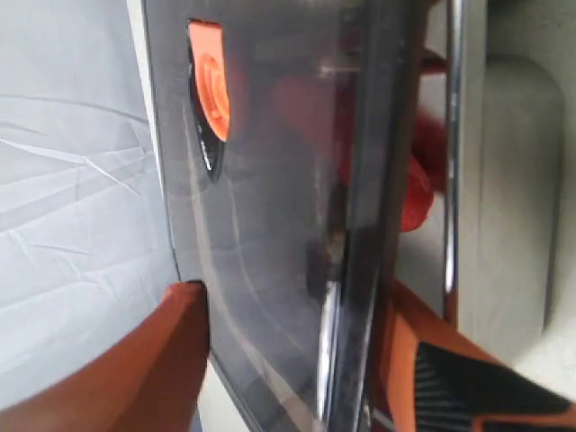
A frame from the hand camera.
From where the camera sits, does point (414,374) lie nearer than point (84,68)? yep
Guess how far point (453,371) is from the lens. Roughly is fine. 0.07 meters
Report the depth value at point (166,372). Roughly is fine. 0.08 meters
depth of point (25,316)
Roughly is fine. 0.57 meters
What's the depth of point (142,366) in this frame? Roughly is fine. 0.08 meters
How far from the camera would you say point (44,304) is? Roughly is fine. 0.58 meters
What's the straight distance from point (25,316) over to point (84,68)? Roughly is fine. 0.32 meters
